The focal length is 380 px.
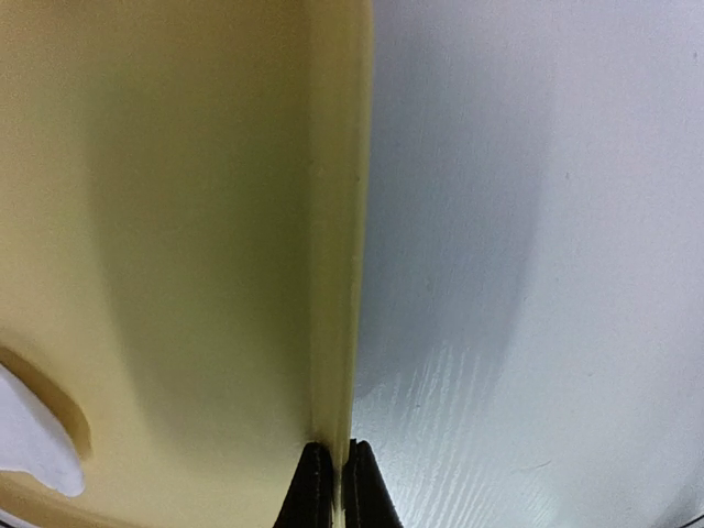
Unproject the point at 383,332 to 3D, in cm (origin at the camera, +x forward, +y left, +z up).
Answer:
(9.9, -1.0, -1.8)

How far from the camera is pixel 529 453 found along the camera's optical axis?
12.2 centimetres

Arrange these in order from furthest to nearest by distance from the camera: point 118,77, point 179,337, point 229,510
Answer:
point 229,510 > point 179,337 > point 118,77

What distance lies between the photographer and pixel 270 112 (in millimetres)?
76

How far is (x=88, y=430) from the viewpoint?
0.342 feet

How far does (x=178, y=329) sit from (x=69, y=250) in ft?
0.119

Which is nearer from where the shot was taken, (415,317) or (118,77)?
(118,77)

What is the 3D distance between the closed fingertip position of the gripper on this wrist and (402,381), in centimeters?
2.6

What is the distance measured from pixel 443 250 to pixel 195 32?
0.256 feet

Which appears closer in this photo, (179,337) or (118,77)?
(118,77)

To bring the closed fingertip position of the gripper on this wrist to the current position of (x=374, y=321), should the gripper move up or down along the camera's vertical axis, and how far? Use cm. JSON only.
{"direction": "up", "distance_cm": 3.6}

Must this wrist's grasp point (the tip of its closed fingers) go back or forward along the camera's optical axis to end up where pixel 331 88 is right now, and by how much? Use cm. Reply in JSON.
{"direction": "back", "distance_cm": 1.8}

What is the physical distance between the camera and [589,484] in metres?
0.138

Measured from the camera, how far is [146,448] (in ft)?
0.350

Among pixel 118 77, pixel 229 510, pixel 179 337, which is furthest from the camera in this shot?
pixel 229 510

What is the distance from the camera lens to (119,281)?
0.276ft

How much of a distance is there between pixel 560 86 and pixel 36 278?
150 mm

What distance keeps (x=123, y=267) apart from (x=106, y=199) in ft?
0.057

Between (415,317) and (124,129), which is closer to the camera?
(124,129)

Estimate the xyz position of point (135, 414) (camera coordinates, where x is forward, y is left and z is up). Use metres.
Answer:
(0.100, 0.065, -0.047)

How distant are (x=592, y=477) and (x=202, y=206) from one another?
0.653 feet

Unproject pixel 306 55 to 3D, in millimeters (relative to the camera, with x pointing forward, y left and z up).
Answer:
(72, 8, 45)

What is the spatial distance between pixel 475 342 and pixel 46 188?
124 mm

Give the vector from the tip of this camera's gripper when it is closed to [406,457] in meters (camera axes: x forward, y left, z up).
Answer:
(0.023, -0.019, -0.014)

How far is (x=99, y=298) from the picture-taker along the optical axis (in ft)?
0.279

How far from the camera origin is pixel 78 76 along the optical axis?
2.67 inches

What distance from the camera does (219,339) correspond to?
92 mm
